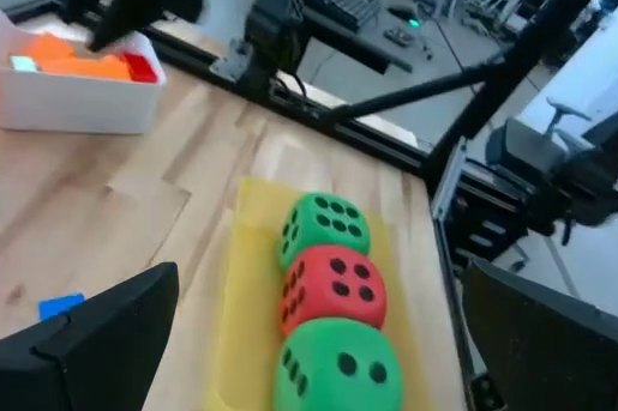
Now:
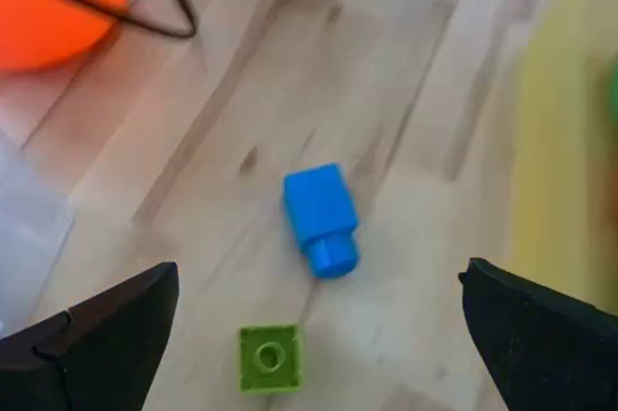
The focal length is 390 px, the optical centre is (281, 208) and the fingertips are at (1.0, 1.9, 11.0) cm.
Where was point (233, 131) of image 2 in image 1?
[5, 271]
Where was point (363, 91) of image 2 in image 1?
[119, 245]
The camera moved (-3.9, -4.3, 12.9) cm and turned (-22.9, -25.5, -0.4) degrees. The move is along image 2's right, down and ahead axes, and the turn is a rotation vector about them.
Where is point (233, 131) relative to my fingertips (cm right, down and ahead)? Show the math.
Same point in image 1: (5, 271)
Lens distortion: small, but the point shifts too little to triangulate reliably
Estimated depth: about 26.3 cm
Right of the camera = (x - centre x) * depth / focal length = (233 - 281) * 26.3 / 390 = -3.2 cm
Down from the camera = (y - centre y) * depth / focal length = (131 - 208) * 26.3 / 390 = -5.2 cm
From the fingertips = (right, down, depth) - fingertips = (-3.2, -5.2, 26.3) - (1.0, 1.9, 11.0) = (-4.2, -7.1, 15.3) cm
Is that point where the fingertips would close? no
